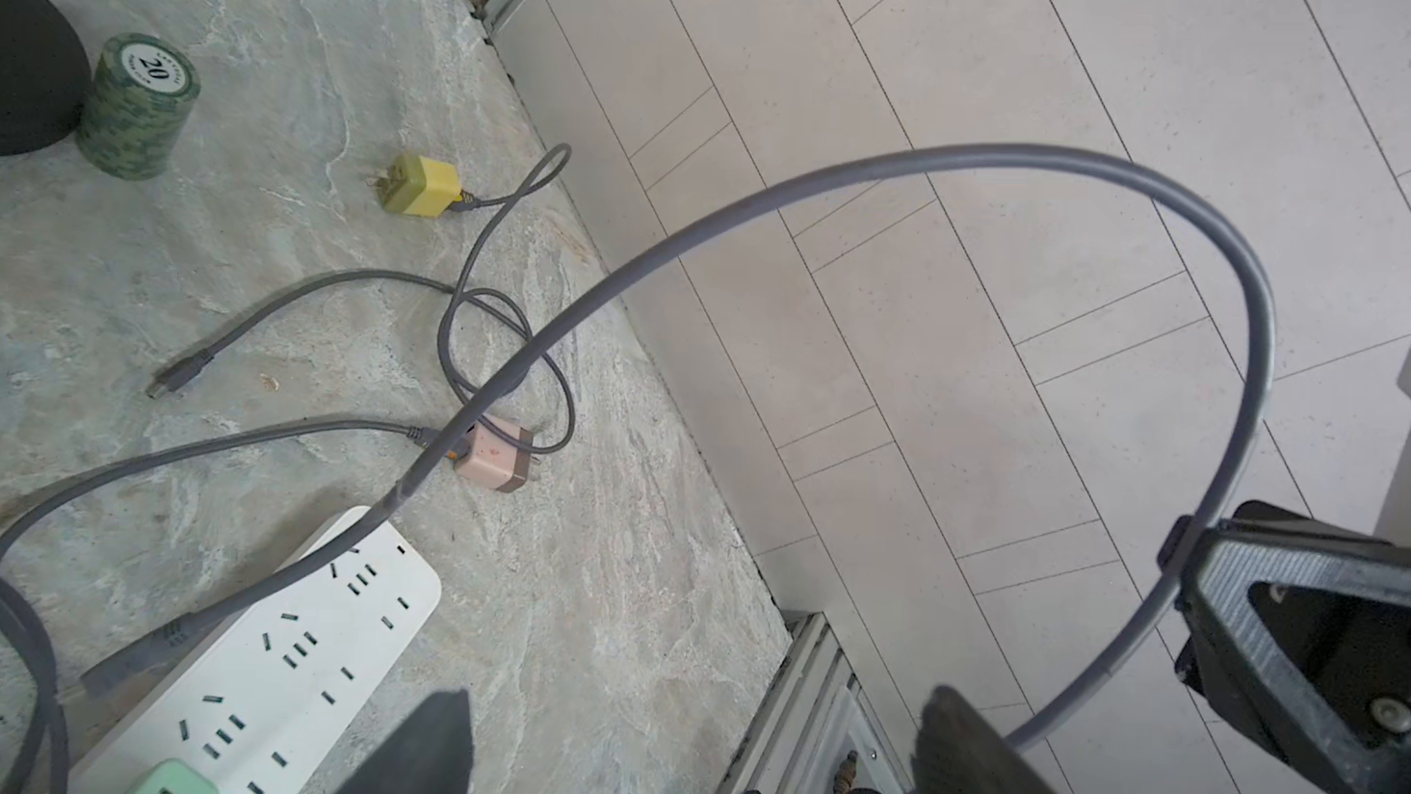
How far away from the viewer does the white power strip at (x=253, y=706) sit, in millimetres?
286 millimetres

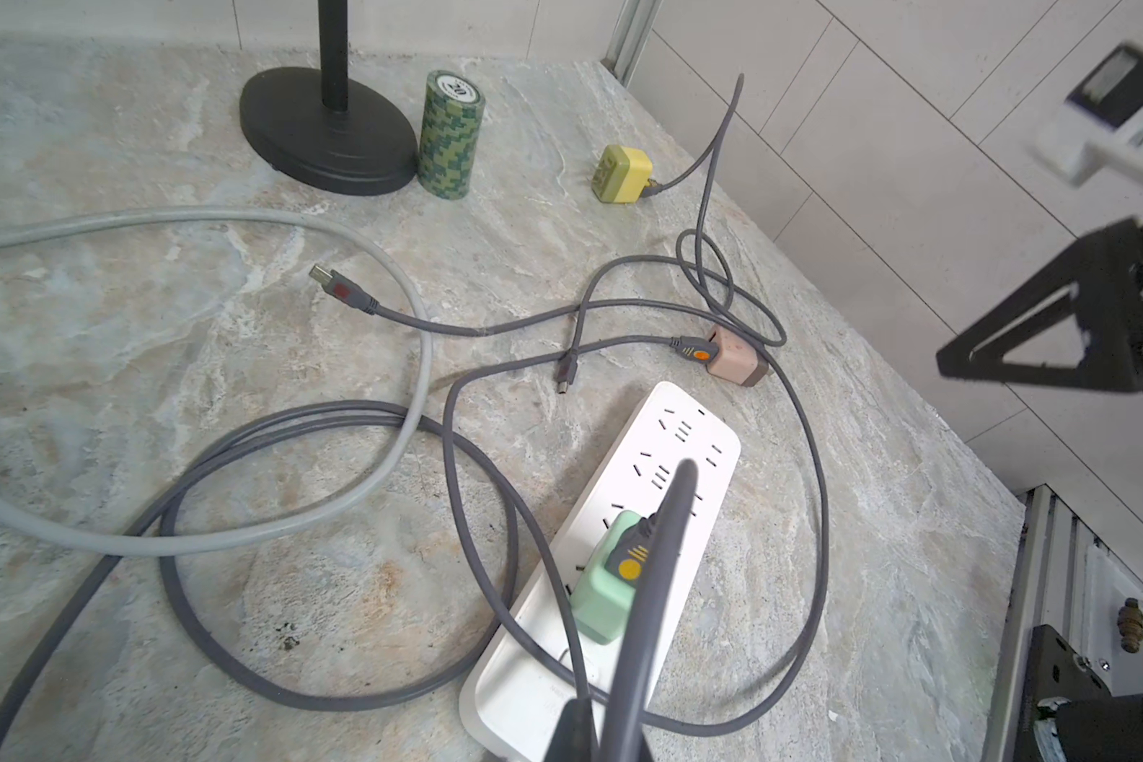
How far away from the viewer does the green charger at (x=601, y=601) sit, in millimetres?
195 millimetres

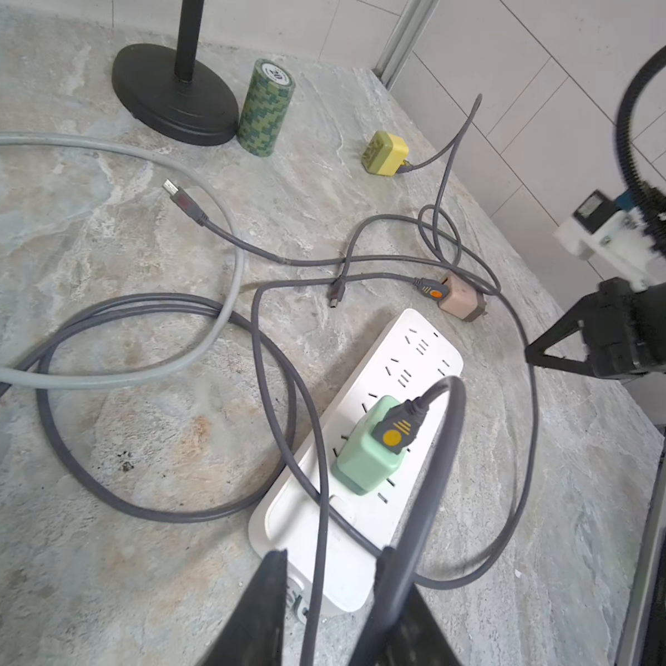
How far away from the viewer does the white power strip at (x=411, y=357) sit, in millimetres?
300 millimetres

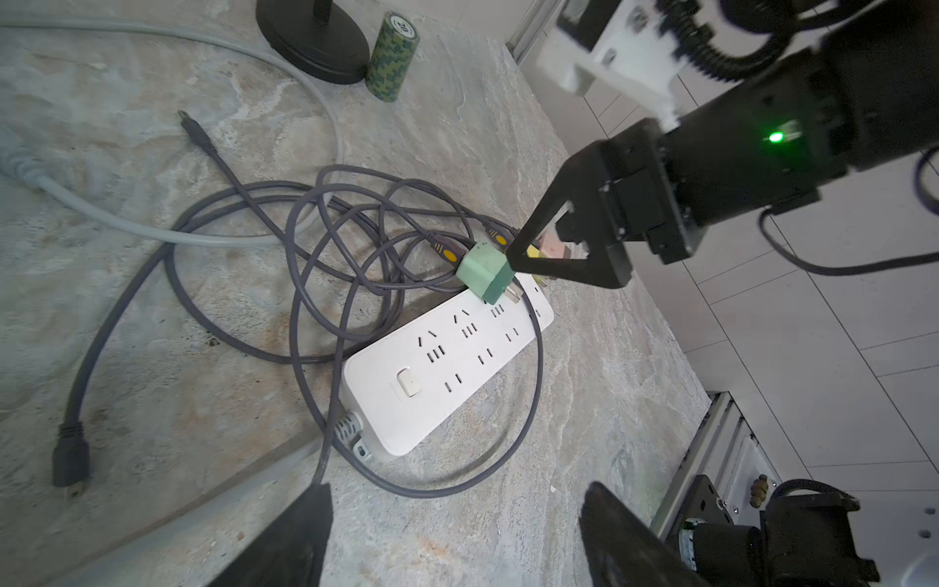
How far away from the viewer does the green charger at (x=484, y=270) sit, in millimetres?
285 millimetres

